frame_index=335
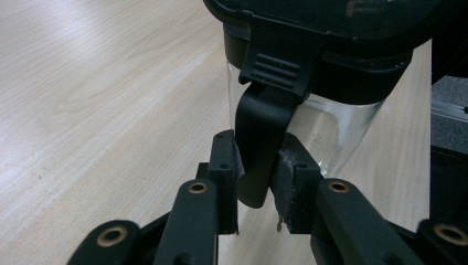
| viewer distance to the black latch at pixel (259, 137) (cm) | 7.8 |
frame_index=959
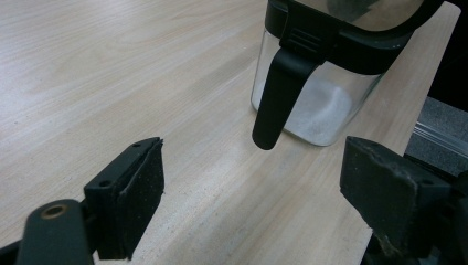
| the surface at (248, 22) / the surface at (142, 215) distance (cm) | 25.9 |
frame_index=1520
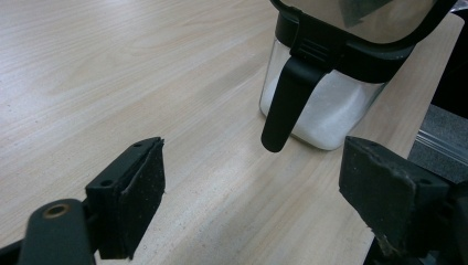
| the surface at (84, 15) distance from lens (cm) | 27.0 |
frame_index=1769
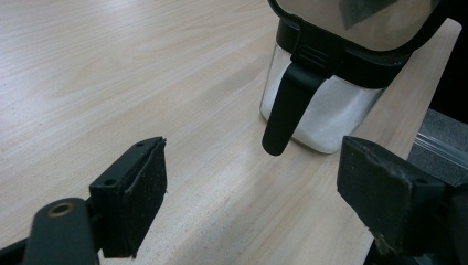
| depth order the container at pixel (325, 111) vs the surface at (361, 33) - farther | container at pixel (325, 111) |
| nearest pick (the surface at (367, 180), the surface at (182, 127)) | surface at (367, 180) |
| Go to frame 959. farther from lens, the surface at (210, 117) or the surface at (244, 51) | surface at (244, 51) |
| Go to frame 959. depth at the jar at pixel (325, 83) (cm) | 13.9 |
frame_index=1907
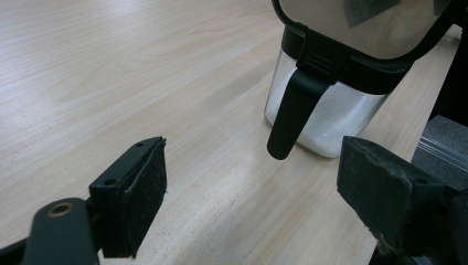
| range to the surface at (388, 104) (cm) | 24.0 |
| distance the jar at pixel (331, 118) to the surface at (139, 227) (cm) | 13.6 |
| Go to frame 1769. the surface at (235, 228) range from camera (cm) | 14.3 |
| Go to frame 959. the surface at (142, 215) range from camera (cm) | 7.7 |
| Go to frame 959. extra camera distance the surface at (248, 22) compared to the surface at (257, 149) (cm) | 10.9 |
